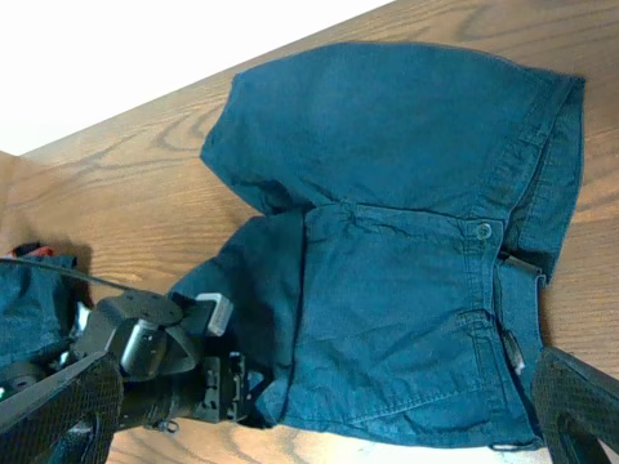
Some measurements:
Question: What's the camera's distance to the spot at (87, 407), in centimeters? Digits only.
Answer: 8.6

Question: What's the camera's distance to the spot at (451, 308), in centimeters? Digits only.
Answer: 42.5

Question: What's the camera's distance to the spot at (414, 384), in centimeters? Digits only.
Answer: 41.7

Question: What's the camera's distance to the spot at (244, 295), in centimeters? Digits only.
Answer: 53.0

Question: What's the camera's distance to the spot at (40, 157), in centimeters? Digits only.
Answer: 97.0

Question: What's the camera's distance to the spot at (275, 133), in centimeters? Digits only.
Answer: 58.9

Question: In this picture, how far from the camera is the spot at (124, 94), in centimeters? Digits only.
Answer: 79.9

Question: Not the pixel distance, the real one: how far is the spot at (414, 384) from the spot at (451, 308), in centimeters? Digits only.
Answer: 8.6

